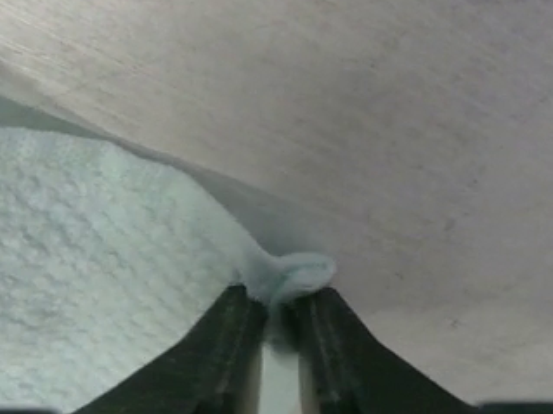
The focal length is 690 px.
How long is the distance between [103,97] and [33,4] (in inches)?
0.74

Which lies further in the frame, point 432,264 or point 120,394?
point 432,264

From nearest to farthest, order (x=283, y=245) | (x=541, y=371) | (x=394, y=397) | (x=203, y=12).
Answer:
(x=394, y=397)
(x=203, y=12)
(x=283, y=245)
(x=541, y=371)

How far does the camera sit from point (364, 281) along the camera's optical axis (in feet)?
0.480

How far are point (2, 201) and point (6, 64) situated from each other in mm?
28

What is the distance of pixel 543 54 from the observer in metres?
0.113

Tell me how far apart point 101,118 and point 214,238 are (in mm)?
33

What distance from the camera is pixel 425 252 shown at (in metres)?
0.141

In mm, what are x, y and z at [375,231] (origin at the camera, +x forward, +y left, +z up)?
(138, -20, -5)

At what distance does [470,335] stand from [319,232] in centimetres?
4.8

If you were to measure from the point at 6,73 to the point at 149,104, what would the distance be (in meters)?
0.024

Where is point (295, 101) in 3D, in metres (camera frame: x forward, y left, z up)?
(0.119, -0.003, 0.018)

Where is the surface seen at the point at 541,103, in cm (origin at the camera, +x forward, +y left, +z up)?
(11.9, -4.6, 1.8)

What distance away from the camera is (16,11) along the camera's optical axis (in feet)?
0.354

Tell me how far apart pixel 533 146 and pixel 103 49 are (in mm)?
78

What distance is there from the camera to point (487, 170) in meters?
0.128

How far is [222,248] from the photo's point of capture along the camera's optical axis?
0.455 ft

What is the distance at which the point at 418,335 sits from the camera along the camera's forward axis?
15.7 centimetres

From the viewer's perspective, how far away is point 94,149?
12.4 centimetres

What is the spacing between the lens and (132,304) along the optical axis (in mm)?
147

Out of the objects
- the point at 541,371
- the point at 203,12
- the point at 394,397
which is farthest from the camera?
the point at 541,371

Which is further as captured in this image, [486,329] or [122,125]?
[486,329]

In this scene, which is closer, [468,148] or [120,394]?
[120,394]
